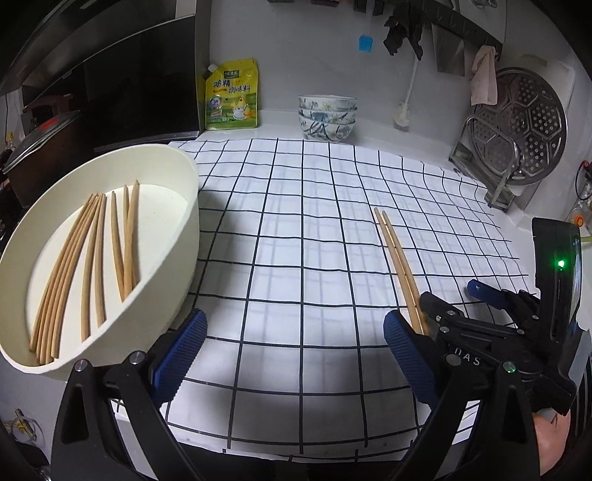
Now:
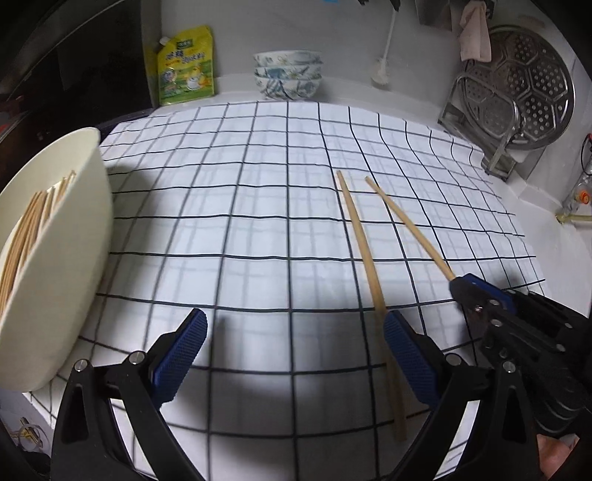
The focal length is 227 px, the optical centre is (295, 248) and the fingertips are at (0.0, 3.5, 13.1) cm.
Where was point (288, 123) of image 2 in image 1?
[330, 162]
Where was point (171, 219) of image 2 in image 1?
[252, 237]
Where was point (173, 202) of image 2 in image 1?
[251, 224]
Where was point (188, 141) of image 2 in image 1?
[247, 170]
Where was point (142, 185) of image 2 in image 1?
[214, 205]
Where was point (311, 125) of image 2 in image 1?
[349, 166]
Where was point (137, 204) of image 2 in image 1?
[215, 222]
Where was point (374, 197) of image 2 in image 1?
[400, 229]
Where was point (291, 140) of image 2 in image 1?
[335, 178]
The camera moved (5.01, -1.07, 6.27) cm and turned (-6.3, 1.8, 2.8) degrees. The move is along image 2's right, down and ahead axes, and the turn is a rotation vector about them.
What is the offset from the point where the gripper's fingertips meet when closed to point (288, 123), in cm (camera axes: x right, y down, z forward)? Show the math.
Match in image 1: (330, 162)
Lens distortion: too large to triangulate
Depth by eye ≈ 28.0 cm
Right of the camera ≈ -1.0 cm
Down from the camera ≈ -17.3 cm
Offset = (right, down, depth) − fingertips = (-1.0, -17.3, 28.0) − (0.0, 3.5, 13.1) = (-1.0, -20.8, 14.9) cm
Between the fingers? no
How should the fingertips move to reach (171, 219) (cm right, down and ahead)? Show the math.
Match in image 1: (252, 237)
Lens distortion: too large to triangulate
Depth by eye ≈ 17.0 cm
Right of the camera ≈ -10.5 cm
Down from the camera ≈ -2.4 cm
Offset = (right, down, depth) − fingertips = (-10.5, -2.4, 17.0) − (0.0, 3.5, 13.1) = (-10.5, -5.9, 3.9) cm
Between the fingers? no
